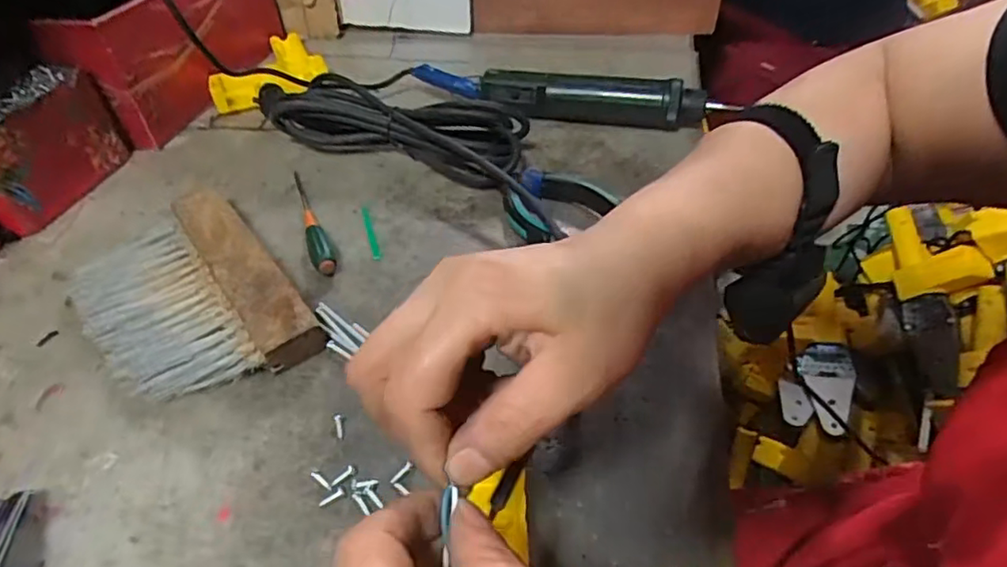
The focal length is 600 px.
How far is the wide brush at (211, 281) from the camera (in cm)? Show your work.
Edges: (182, 195), (295, 365)
Real size across the view ≈ 13.6 cm
Size in pixels = sqrt((295 - 182)^2 + (365 - 195)^2) = 204 px
Distance = focal length * real size / size in pixels = 600 * 13.6 / 204 = 40.0 cm
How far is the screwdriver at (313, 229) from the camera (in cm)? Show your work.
Edges: (297, 171), (322, 275)
Real size across the view ≈ 8.4 cm
Size in pixels = sqrt((322 - 297)^2 + (275 - 171)^2) = 107 px
Distance = focal length * real size / size in pixels = 600 * 8.4 / 107 = 47.1 cm
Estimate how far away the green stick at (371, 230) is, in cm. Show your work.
Edges: (363, 206), (378, 260)
Real size across the view ≈ 4.3 cm
Size in pixels = sqrt((378 - 363)^2 + (260 - 206)^2) = 56 px
Distance = focal length * real size / size in pixels = 600 * 4.3 / 56 = 46.1 cm
